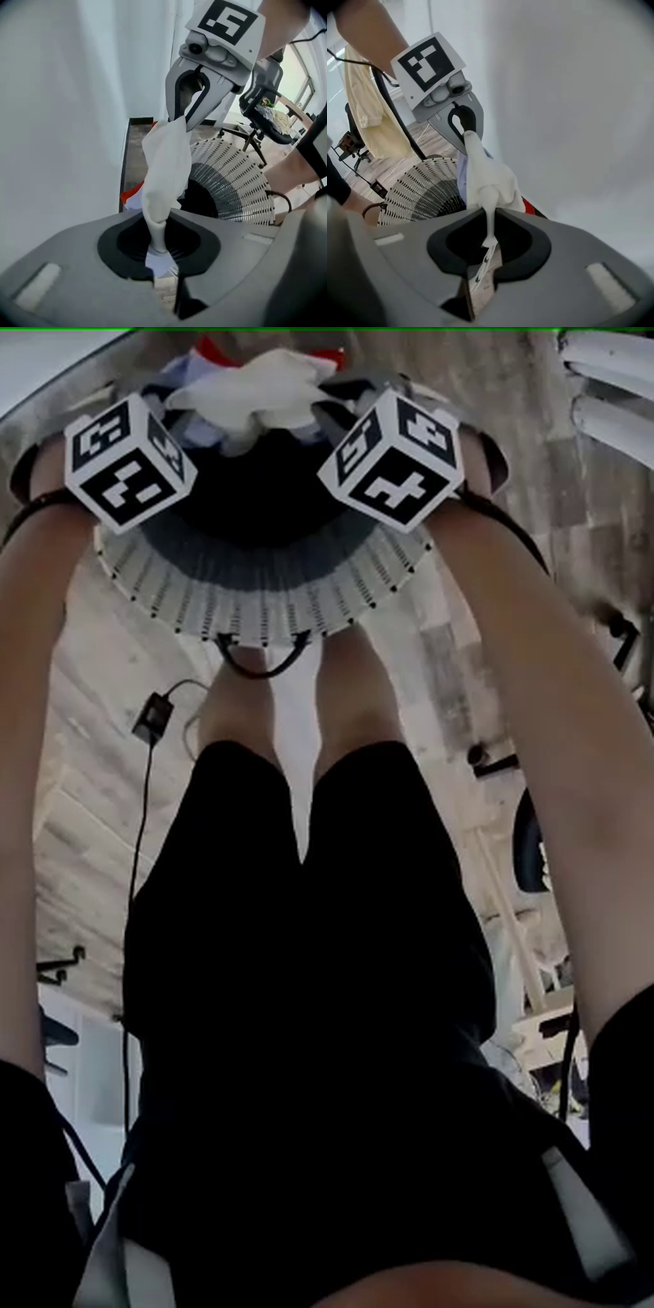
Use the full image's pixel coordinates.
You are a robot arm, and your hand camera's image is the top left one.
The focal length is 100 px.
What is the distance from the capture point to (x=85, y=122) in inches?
8.44

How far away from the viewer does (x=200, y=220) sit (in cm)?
7.7

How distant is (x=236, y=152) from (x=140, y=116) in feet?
2.919

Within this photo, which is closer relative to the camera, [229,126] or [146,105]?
[146,105]

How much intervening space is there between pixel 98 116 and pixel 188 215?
0.408 metres

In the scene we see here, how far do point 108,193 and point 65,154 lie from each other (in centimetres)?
26.9

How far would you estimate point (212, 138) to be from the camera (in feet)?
1.083

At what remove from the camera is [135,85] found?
642 millimetres

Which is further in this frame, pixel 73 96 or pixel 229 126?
pixel 229 126

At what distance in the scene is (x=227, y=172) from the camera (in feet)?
1.250

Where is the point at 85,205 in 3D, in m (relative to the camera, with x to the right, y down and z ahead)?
(-0.202, 0.113, 0.198)

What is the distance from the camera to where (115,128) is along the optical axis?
0.502m

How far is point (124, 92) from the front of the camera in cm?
66.4

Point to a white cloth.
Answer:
(165, 163)

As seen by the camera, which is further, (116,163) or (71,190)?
(116,163)

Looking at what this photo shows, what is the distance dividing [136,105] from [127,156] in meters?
0.488

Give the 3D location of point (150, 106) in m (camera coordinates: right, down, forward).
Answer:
(-0.112, -0.550, 0.837)

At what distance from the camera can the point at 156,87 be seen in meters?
0.522
